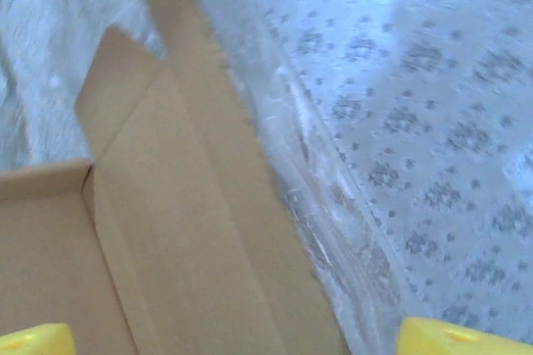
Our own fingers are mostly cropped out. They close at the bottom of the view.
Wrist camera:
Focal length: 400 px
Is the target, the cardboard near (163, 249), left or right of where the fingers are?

left

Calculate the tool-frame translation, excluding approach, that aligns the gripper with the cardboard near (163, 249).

left by 1.9in and down by 3.4in

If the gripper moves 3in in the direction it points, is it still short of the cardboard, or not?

yep

